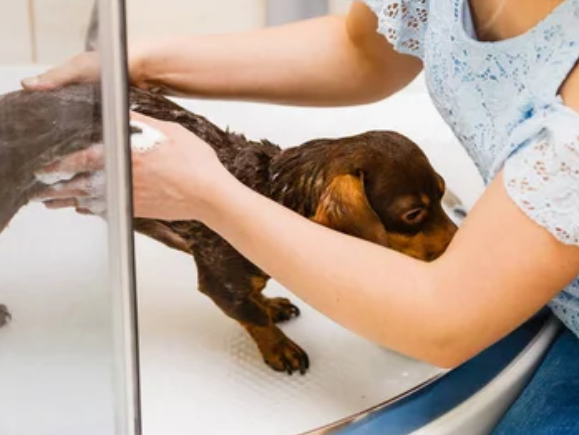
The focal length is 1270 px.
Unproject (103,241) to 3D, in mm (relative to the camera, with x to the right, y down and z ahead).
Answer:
(-131, 17, 899)

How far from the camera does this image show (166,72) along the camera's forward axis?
53.3 inches

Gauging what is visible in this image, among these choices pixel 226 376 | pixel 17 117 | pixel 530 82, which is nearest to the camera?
pixel 17 117

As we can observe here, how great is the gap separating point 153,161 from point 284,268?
5.7 inches

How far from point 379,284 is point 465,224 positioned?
0.29ft

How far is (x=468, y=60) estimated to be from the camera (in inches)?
45.1

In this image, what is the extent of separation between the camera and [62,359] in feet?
3.11

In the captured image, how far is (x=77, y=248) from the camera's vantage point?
916 mm

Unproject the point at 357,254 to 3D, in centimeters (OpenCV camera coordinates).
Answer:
(6, 3, 108)

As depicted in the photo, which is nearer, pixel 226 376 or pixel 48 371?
pixel 48 371

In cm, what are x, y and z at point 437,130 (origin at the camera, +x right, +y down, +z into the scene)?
(19, -11, 163)

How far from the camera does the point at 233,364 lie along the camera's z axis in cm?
127

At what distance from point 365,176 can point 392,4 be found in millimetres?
192

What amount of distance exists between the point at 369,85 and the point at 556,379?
0.40 metres

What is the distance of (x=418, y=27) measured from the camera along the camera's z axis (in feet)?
4.17

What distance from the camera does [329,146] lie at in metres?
1.22

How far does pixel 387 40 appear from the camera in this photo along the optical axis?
135cm

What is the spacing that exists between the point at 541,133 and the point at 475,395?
298 millimetres

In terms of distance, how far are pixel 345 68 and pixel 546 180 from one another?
1.50 feet

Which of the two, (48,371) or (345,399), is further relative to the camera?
(345,399)

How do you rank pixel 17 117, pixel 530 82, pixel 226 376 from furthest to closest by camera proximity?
pixel 226 376 → pixel 530 82 → pixel 17 117

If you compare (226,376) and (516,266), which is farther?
(226,376)

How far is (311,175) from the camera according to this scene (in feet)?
3.93
